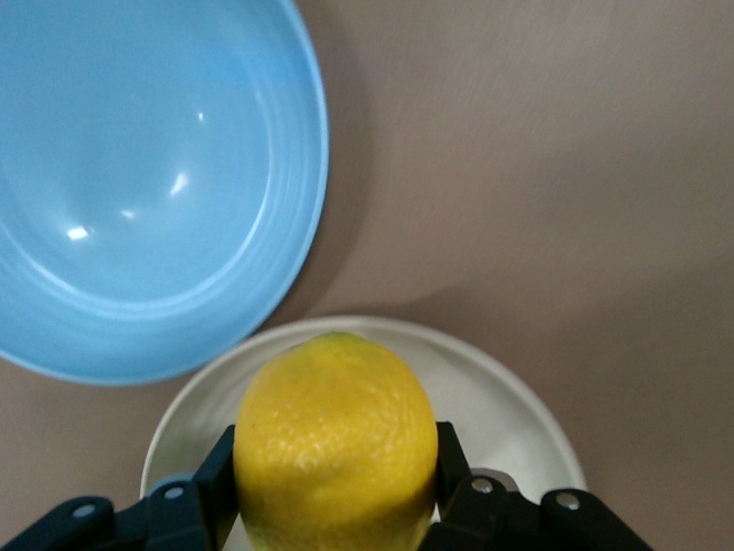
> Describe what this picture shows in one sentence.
A black gripper has a yellow lemon between its fingers above an off-white plate, with a shiny blue dish beside it on a brownish surface.
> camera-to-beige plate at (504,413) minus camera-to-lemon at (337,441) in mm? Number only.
64
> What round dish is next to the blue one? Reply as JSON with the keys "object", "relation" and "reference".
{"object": "off-white plate", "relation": "next to", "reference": "blue dish"}
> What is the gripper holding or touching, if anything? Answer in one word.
Lemon
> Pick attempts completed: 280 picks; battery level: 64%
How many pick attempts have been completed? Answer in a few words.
280 picks
